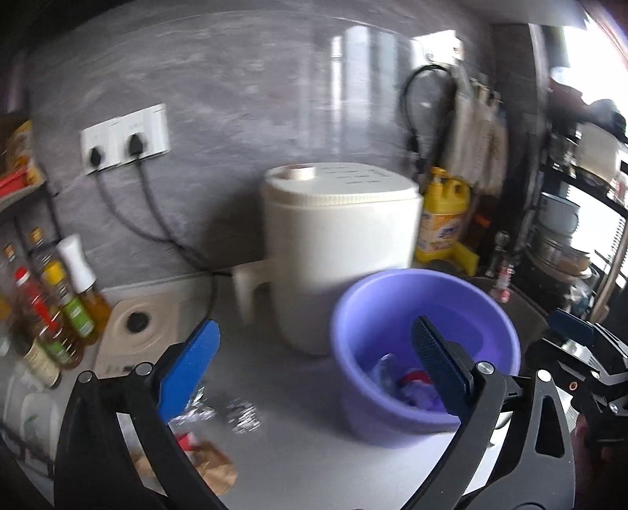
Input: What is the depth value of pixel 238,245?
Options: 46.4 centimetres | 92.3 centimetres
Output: 46.4 centimetres
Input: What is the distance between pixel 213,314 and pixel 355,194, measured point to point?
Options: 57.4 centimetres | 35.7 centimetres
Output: 35.7 centimetres
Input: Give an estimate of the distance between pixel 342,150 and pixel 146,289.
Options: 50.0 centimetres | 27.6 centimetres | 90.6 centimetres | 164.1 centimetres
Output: 50.0 centimetres
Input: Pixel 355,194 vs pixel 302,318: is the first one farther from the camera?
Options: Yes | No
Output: No
